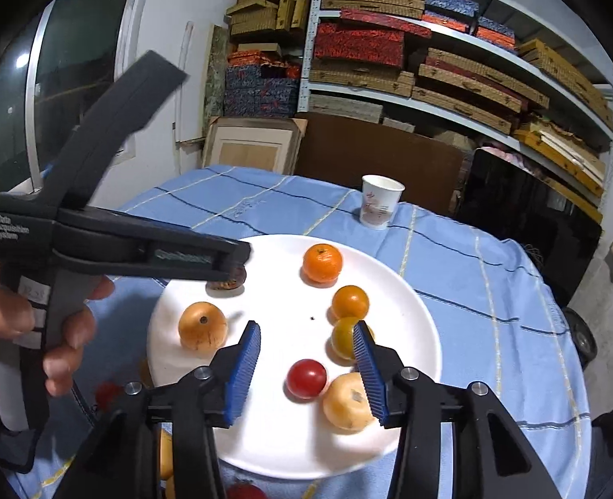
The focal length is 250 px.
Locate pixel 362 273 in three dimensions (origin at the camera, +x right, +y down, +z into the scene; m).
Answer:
(0.065, 0.027, 0.278)

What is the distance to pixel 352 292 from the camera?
0.723ft

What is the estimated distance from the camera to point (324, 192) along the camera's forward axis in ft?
1.754

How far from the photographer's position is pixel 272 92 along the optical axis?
1.258 m

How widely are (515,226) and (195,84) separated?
193.1cm

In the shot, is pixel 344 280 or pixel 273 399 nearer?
pixel 273 399

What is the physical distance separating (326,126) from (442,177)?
2.092 feet

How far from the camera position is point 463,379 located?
7.30 inches

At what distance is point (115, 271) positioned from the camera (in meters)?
0.068

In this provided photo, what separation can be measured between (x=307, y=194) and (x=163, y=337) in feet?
1.349

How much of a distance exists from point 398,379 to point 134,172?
4.878 ft

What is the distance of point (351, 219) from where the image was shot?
444 millimetres

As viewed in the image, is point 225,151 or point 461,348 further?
point 225,151

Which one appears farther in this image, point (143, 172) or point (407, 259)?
point (143, 172)

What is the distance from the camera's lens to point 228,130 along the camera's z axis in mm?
1318

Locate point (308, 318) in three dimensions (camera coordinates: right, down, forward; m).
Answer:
(0.002, 0.067, 0.233)

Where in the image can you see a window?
(67,85)

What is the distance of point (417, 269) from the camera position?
0.337 m
